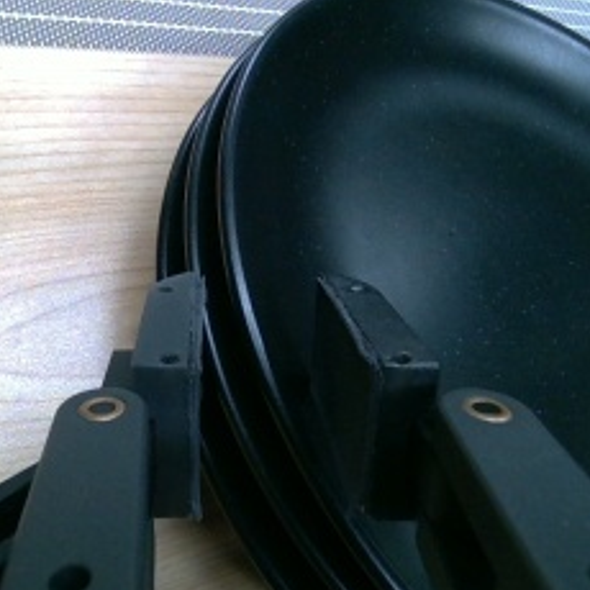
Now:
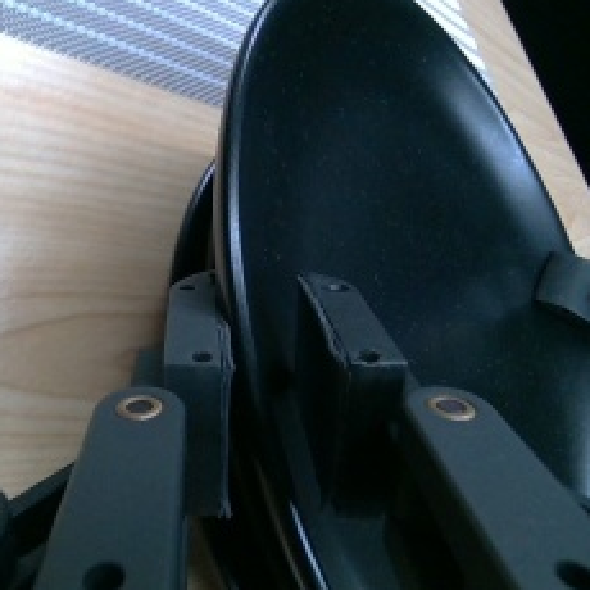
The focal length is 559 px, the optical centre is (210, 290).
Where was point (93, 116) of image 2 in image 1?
[88, 100]
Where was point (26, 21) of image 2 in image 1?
[10, 27]
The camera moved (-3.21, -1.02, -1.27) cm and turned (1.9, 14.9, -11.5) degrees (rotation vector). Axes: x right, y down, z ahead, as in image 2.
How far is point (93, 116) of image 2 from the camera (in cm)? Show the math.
In image 1: (88, 100)
Lens distortion: small
With the camera's turn undone = (88, 100) rotated by (-1.9, -14.9, 11.5) degrees = (-30, 68)
Parallax in x = -30 - 93 = -123 px
Pixels from centre = -30 - 210 = -240 px
Depth = (focal length * move right - pixels from centre * move ahead) / parallax = (559 * (-3.21) - (-240) * (-1.27)) / (-123) = (-1794.39 - 304.8) / (-123) = -2099.19 / (-123) = 17.1 cm
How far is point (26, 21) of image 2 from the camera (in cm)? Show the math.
In image 1: (10, 27)
Lens distortion: small
With the camera's turn undone = (10, 27) rotated by (-1.9, -14.9, 11.5) degrees = (-104, -36)
Parallax in x = -104 - 26 = -130 px
Pixels from centre = -104 - 210 = -314 px
Depth = (focal length * move right - pixels from centre * move ahead) / parallax = (559 * (-3.21) - (-314) * (-1.27)) / (-130) = (-1794.39 - 398.78) / (-130) = -2193.17 / (-130) = 16.9 cm
